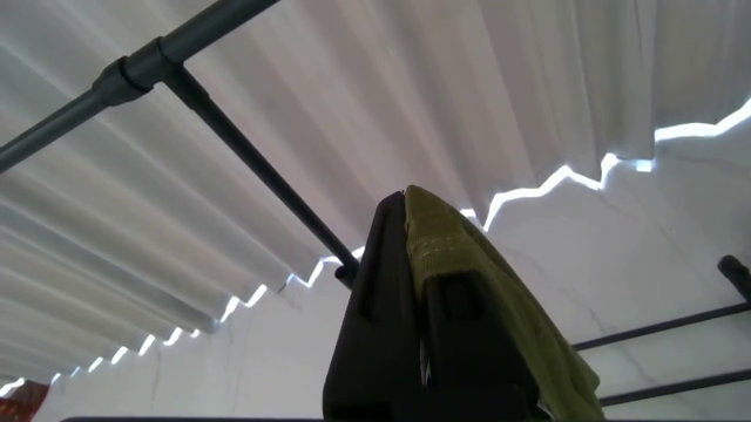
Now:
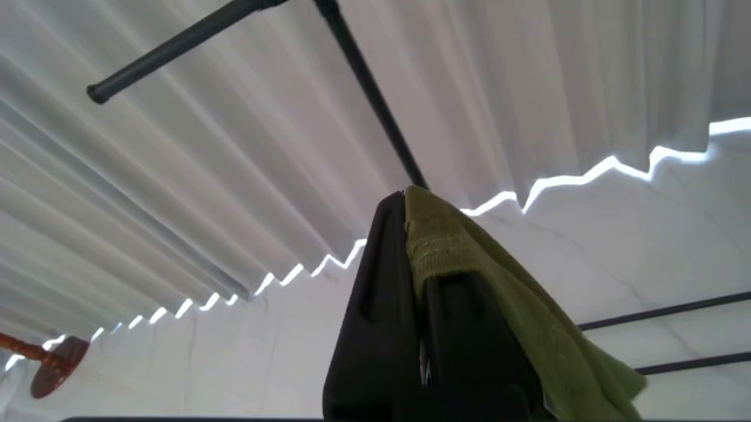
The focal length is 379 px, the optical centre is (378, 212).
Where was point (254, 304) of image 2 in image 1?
[217, 336]
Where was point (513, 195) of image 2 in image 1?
[472, 212]
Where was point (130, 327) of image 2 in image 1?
[91, 369]
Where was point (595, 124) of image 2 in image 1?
[547, 139]
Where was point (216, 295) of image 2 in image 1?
[179, 330]
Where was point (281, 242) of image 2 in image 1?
[238, 273]
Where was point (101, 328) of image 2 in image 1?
[59, 373]
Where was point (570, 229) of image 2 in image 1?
[529, 246]
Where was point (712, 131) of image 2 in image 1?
[658, 138]
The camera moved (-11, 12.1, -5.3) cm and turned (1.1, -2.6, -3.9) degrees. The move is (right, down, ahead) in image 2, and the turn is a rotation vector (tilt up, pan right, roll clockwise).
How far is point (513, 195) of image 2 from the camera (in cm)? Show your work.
In image 1: (472, 212)
Lens distortion: small
Corrected for the turn = (472, 212) rotated by (-1.1, 2.6, 3.9) degrees = (490, 226)
Parallax in y = 226 - 195 = 31 px
Pixels from centre = 226 - 212 = 14 px
Depth = (focal length * move down - pixels from centre * move ahead) / parallax = (379 * 12.1 - 14 * (-5.3)) / 31 = (4585.9 - (-74.2)) / 31 = 4660.1 / 31 = 150.3 cm
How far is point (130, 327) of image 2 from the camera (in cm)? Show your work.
In image 1: (91, 369)
Lens distortion: too large to triangulate
Estimated depth: about 219.3 cm
